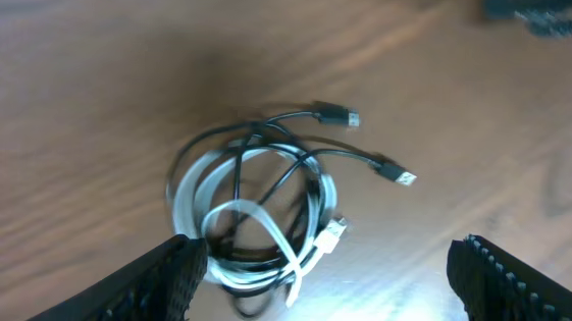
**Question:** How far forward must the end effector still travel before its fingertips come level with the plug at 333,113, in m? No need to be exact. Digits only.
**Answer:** 0.22

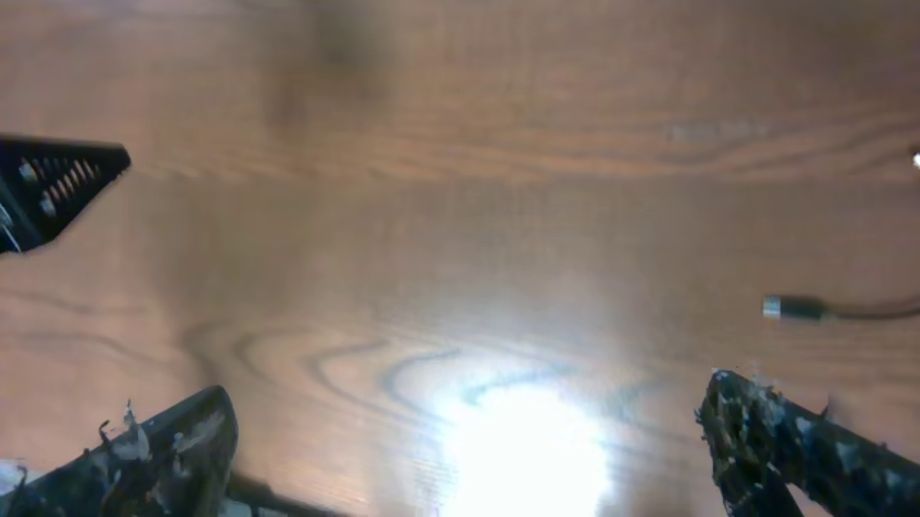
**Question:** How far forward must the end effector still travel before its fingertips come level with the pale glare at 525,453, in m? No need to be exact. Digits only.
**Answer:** 0.26

